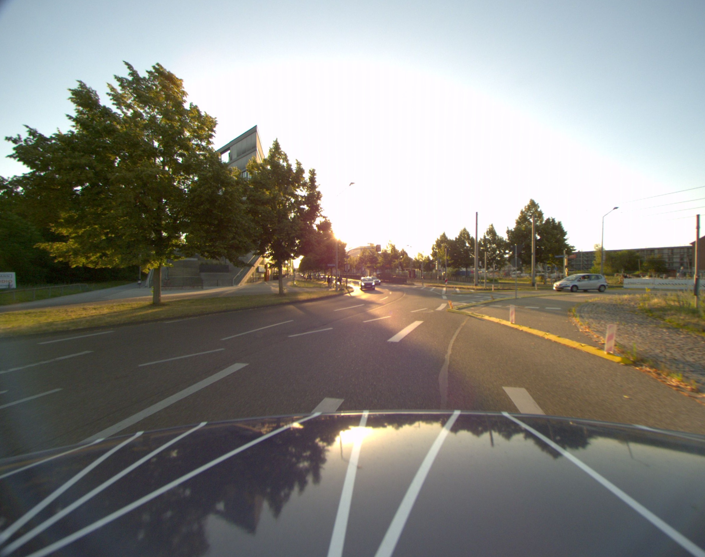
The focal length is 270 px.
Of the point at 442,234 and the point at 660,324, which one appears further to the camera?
the point at 442,234

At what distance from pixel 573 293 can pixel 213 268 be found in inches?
1748

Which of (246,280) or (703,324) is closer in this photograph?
(703,324)

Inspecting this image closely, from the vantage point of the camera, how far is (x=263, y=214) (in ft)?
62.1

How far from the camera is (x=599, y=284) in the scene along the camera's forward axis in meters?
20.9

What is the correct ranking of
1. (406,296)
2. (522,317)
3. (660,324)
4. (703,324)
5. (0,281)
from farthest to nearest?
(0,281)
(406,296)
(522,317)
(660,324)
(703,324)

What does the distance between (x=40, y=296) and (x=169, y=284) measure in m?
10.3

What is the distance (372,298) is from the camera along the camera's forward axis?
19.4 m

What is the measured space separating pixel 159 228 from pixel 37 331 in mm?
7973

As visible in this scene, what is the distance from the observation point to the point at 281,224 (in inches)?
819

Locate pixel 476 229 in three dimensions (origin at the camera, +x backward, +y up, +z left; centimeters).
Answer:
(-2990, 559, -1419)

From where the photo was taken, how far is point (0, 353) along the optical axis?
6.95 meters

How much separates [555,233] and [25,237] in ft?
243

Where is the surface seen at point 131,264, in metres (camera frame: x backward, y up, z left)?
(-12.79, 0.65, 9.95)

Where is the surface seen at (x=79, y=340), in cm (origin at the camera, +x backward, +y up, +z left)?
(-816, -175, 774)

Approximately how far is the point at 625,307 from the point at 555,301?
13.1 ft

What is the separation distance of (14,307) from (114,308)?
604 cm

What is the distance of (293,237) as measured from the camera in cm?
1869

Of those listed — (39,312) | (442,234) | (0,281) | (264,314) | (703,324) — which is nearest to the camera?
(703,324)

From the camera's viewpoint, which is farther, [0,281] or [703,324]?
[0,281]

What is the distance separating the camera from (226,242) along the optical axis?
15215 millimetres

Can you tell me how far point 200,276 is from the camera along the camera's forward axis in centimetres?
4017

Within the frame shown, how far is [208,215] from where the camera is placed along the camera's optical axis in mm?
14616
